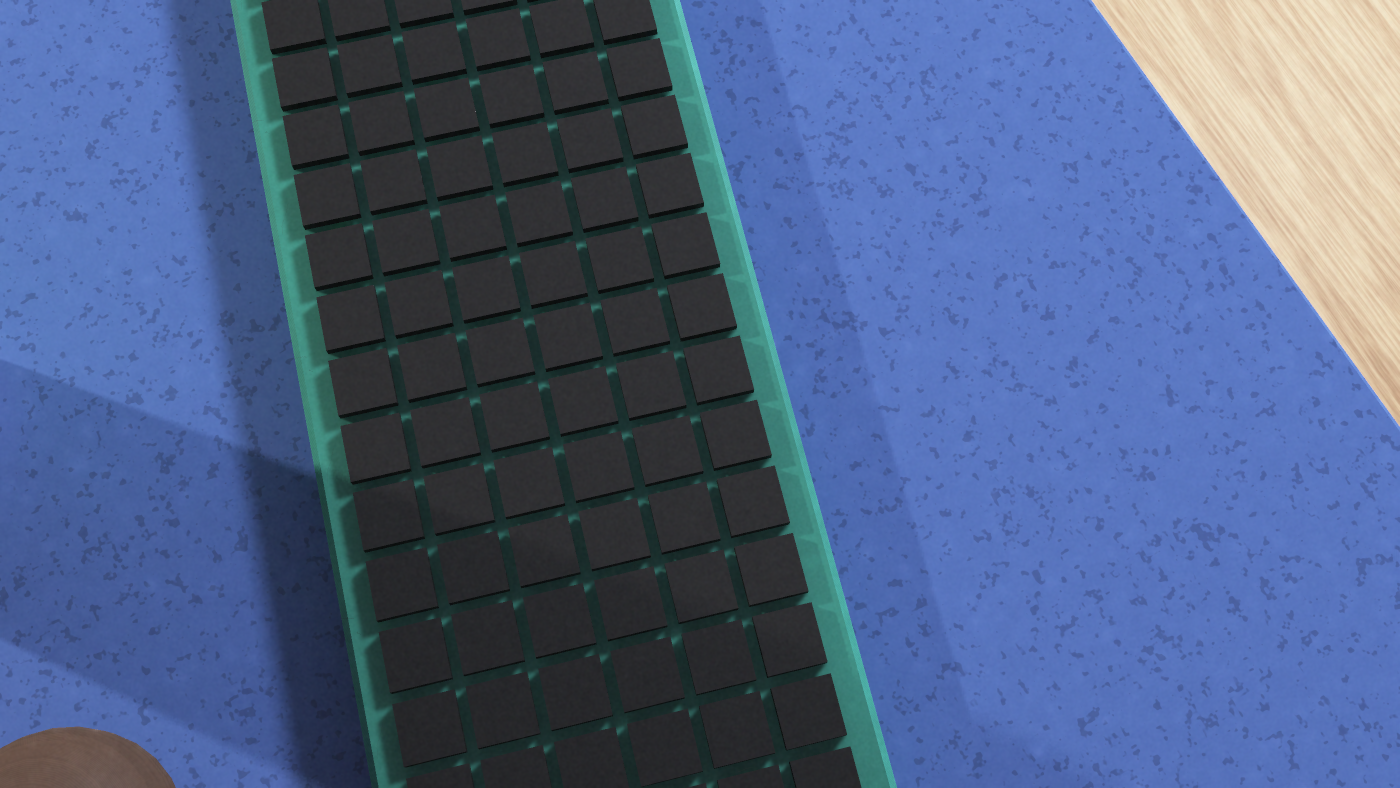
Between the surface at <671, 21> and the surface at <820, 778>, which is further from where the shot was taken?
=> The surface at <671, 21>
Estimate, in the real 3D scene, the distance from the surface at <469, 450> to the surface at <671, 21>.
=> 14.3cm
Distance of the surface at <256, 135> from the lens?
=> 44.7cm
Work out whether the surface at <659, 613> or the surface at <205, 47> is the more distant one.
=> The surface at <205, 47>
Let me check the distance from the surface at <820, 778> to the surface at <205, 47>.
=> 28.1cm
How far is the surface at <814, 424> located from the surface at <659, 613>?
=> 7.3cm
